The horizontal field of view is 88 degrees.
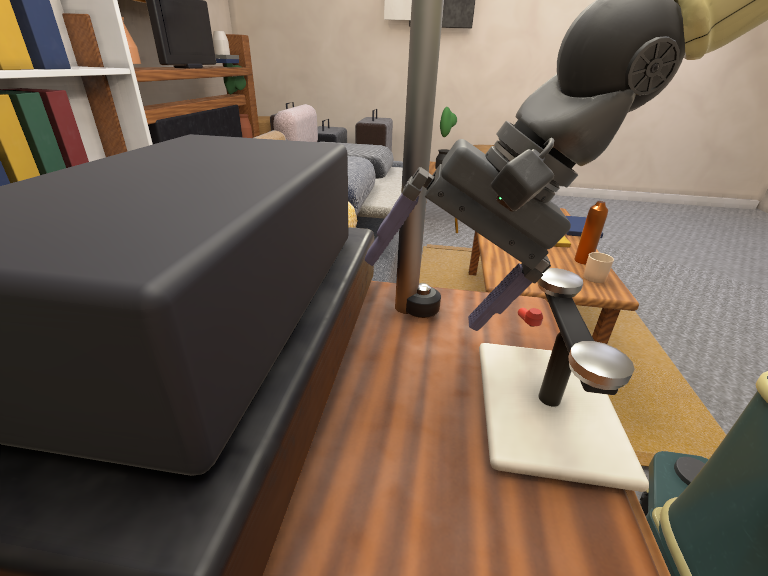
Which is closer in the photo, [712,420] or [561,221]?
[561,221]

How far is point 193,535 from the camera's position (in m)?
0.193

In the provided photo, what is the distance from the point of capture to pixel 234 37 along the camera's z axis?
332.7 centimetres

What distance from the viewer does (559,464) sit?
1.025ft

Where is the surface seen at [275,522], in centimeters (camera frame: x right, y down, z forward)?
(-7.0, 15.1, 25.5)

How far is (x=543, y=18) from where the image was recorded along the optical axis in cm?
359.3

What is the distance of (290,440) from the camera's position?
269mm

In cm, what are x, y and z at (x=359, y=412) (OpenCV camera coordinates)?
(-2.3, 11.5, 36.7)

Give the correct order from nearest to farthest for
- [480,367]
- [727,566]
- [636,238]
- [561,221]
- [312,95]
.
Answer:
[561,221], [480,367], [727,566], [636,238], [312,95]

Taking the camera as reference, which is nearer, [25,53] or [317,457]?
[317,457]

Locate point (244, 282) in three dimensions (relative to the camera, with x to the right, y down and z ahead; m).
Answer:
(-0.082, -0.003, 0.233)

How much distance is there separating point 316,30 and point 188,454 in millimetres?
4563

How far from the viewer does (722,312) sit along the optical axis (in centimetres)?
229.9

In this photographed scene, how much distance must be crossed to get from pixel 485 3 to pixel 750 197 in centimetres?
330.8

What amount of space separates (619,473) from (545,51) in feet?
14.260

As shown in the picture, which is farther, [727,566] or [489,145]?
[489,145]

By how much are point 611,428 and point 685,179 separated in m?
4.870

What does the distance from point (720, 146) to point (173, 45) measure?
482.3 centimetres

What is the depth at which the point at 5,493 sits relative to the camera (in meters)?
0.208

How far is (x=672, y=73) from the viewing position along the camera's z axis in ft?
0.816

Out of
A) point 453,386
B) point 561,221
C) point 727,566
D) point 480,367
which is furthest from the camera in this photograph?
point 727,566

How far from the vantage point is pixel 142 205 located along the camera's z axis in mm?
248

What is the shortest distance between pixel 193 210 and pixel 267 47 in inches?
181.68
